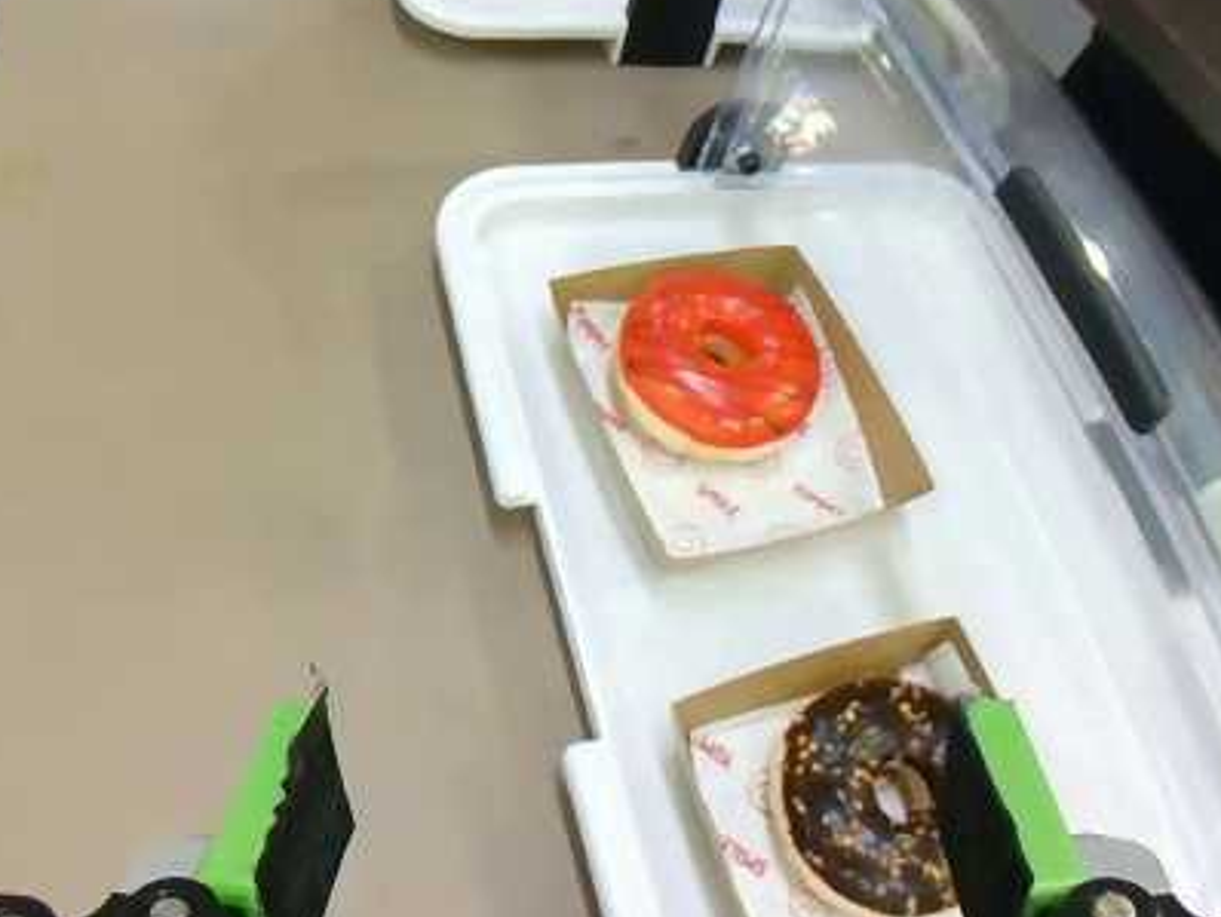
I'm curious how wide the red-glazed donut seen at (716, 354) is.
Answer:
8.7 cm
